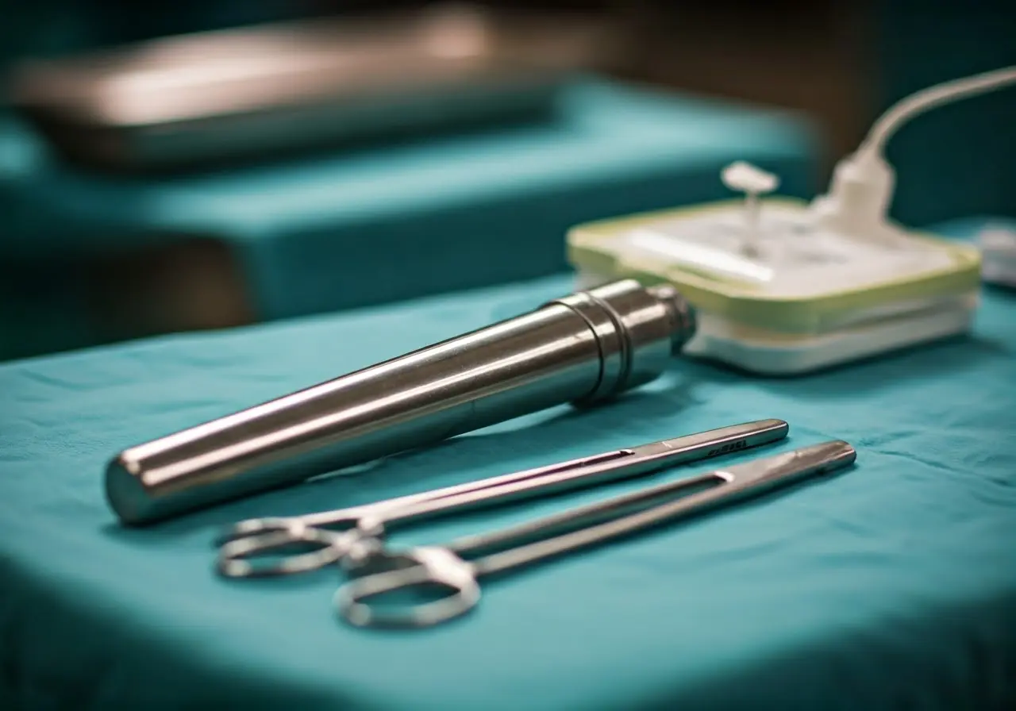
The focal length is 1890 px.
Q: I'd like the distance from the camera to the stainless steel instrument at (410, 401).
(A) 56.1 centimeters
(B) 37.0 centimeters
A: A
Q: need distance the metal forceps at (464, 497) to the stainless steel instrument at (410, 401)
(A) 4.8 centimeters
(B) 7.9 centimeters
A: A
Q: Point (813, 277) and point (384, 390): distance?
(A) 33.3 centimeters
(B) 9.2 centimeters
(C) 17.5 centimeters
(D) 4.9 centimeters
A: C
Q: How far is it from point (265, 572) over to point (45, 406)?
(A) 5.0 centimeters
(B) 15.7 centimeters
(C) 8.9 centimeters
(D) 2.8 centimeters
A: B
